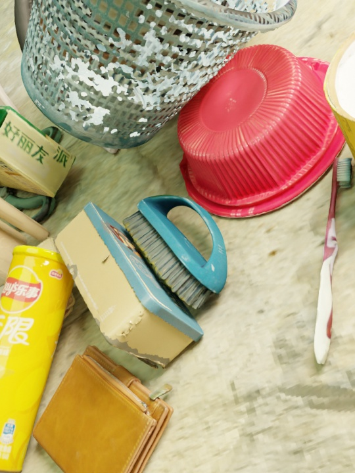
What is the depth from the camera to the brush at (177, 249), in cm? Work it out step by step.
Edge pixels: (148, 197), (218, 293)
Real size across the view ≈ 11.2 cm
Size in the image = √((218 - 148)² + (293 - 197)²) = 119 px
Focal length ≈ 600 px
Distance = focal length × real size / size in the image = 600 × 11.2 / 119 = 56.5 cm
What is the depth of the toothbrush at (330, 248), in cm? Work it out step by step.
Edge pixels: (343, 158), (319, 364)
Real size across the view ≈ 16.9 cm
Size in the image = √((343 - 319)² + (364 - 158)²) = 207 px
Distance = focal length × real size / size in the image = 600 × 16.9 / 207 = 49.0 cm
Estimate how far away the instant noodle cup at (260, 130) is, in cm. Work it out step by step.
Edge pixels: (260, 44), (260, 213)
Real size across the view ≈ 16.6 cm
Size in the image = 213 - 44 = 169 px
Distance = focal length × real size / size in the image = 600 × 16.6 / 169 = 58.9 cm
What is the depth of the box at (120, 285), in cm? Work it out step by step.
Edge pixels: (69, 222), (174, 359)
Real size across the view ≈ 16.0 cm
Size in the image = √((174 - 69)² + (359 - 222)²) = 173 px
Distance = focal length × real size / size in the image = 600 × 16.0 / 173 = 55.5 cm
